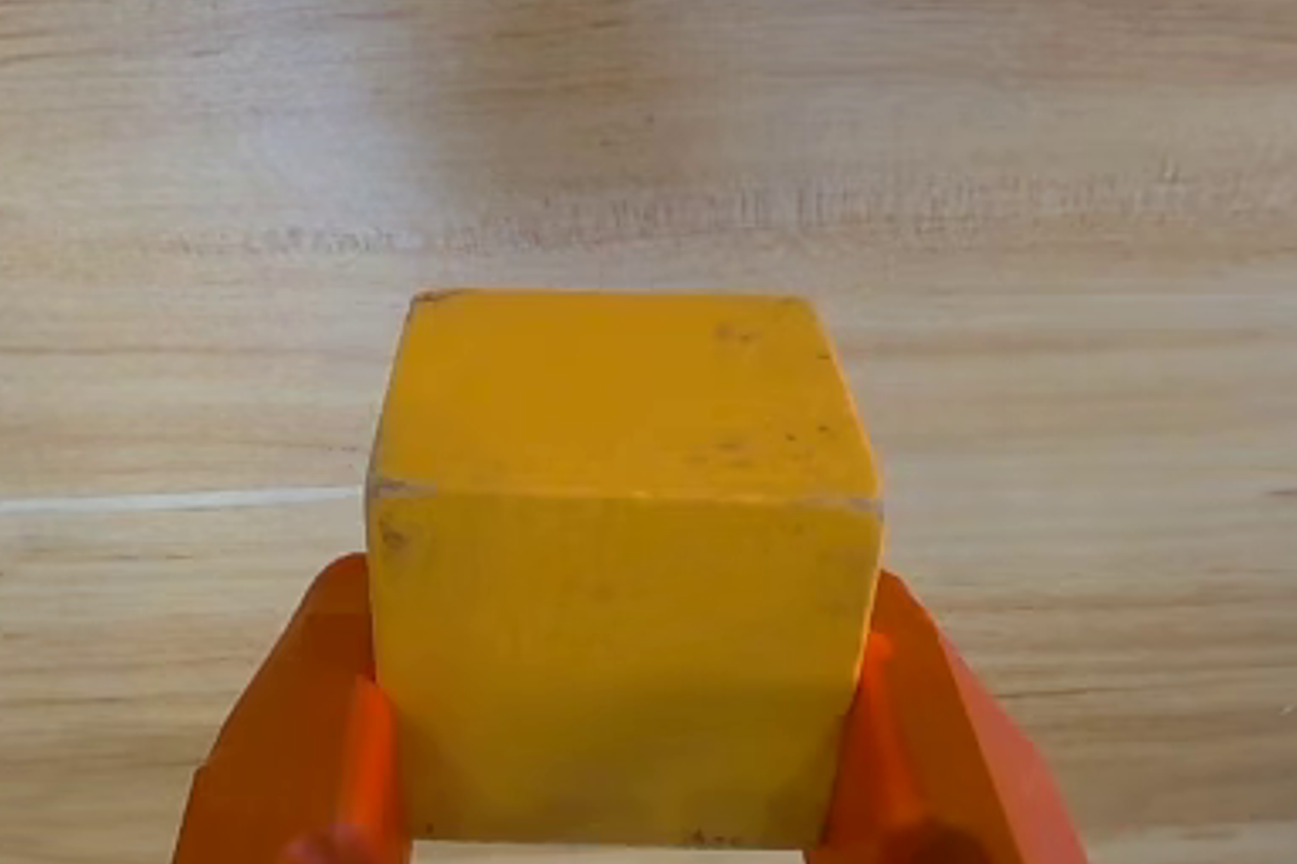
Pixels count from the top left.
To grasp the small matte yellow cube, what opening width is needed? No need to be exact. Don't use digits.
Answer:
Four centimetres
